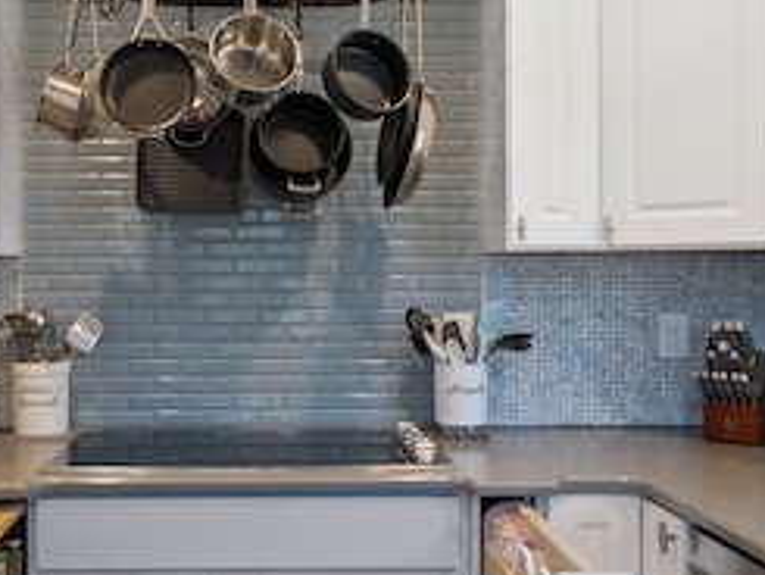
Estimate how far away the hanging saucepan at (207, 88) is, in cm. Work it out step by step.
Edges: (193, 30), (182, 147)
Actual span ≈ 26.9 cm
Apparent span = √((193 − 182)² + (147 − 30)²) = 118 px
Focal length ≈ 930 px
Distance from the camera = focal length × actual span / apparent span = 930 × 26.9 / 118 = 212.0 cm
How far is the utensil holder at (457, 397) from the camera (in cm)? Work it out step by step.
Edges: (460, 362), (460, 437)
Actual span ≈ 18.9 cm
Apparent span = 437 − 362 = 75 px
Distance from the camera = focal length × actual span / apparent span = 930 × 18.9 / 75 = 234.4 cm
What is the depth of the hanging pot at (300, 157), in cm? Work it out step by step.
Edges: (300, 90), (300, 210)
Actual span ≈ 31.0 cm
Apparent span = 210 − 90 = 120 px
Distance from the camera = focal length × actual span / apparent span = 930 × 31.0 / 120 = 240.2 cm
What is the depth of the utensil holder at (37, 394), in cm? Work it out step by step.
Edges: (39, 360), (39, 439)
Actual span ≈ 20.1 cm
Apparent span = 439 − 360 = 79 px
Distance from the camera = focal length × actual span / apparent span = 930 × 20.1 / 79 = 236.6 cm
